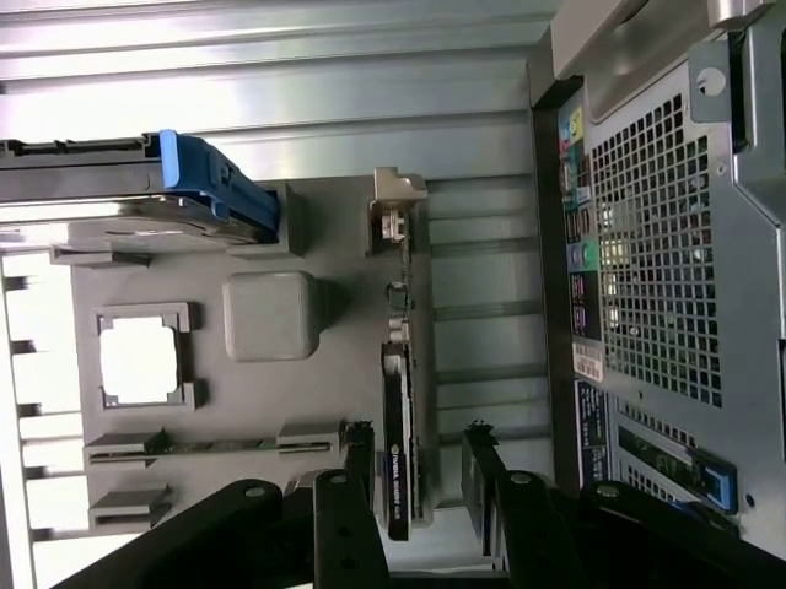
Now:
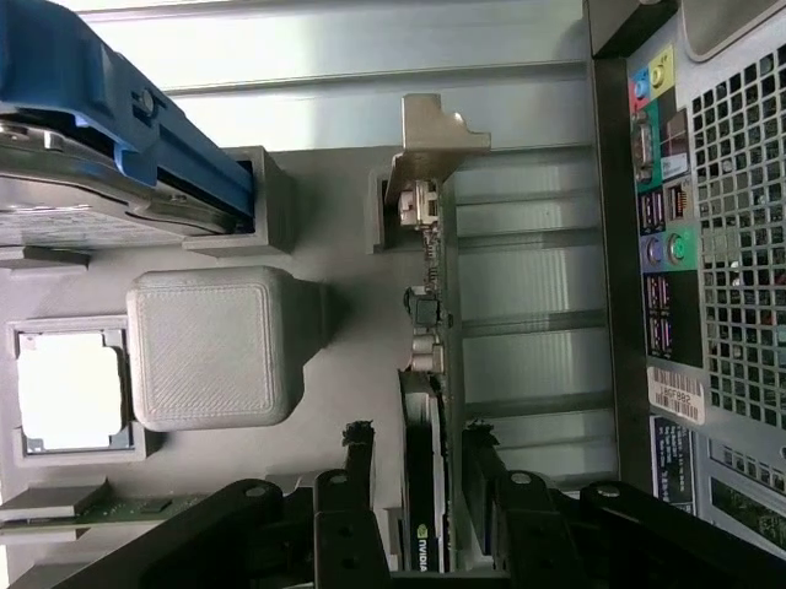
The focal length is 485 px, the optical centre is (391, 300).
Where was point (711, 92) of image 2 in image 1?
[601, 146]
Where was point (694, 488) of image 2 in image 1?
[608, 435]
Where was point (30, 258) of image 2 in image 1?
[114, 261]
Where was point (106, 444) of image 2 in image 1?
[164, 400]
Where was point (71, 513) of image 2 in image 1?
[141, 449]
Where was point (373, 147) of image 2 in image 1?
[364, 176]
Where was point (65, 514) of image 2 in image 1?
[137, 450]
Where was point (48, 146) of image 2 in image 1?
[181, 204]
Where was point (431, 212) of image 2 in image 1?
[400, 232]
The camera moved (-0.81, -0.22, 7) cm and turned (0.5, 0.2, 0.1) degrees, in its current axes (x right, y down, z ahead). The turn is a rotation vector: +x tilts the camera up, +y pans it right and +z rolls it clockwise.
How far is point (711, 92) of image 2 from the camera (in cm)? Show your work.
Same point in image 1: (601, 146)
Lens distortion: small
Without the rotation = (601, 146) rotated by (-0.5, -0.2, -0.1) degrees = (598, 151)
Parallax in x = 598 - 711 = -113 px
Pixels from centre = 598 - 391 = 207 px
Depth = (focal length × move right - pixels from centre × move ahead) / parallax = (485 × (-0.81) - 207 × 7) / (-113) = (-392.85 - 1449) / (-113) = -1841.85 / (-113) = 16.3 cm
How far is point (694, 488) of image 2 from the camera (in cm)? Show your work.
Same point in image 1: (608, 435)
Lens distortion: small
Without the rotation = (608, 435) rotated by (-0.5, -0.2, -0.1) degrees = (607, 439)
Parallax in x = 607 - 694 = -87 px
Pixels from centre = 607 - 391 = 216 px
Depth = (focal length × move right - pixels from centre × move ahead) / parallax = (485 × (-0.81) - 216 × 7) / (-87) = (-392.85 - 1512) / (-87) = -1904.85 / (-87) = 21.9 cm
